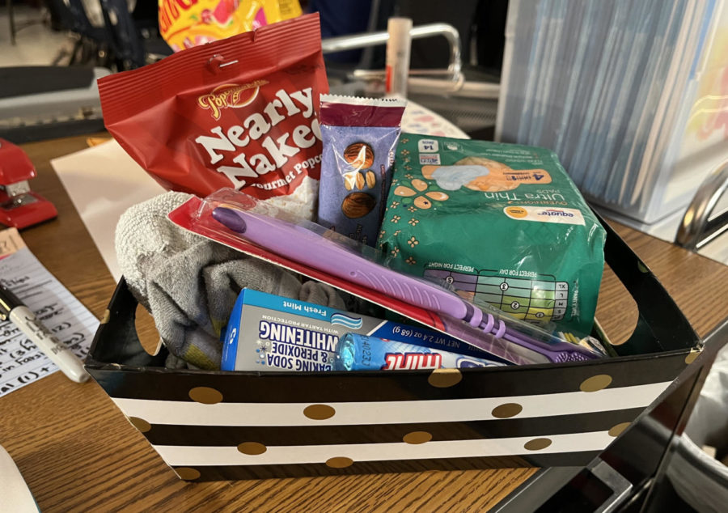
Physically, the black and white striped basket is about 9.8 inches in length.
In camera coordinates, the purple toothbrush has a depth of 12.5 inches.
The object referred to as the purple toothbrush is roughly 7.4 inches long.
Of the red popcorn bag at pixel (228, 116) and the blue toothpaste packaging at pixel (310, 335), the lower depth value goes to the blue toothpaste packaging.
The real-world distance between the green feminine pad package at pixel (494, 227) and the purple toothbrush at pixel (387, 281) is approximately 2.8 inches.
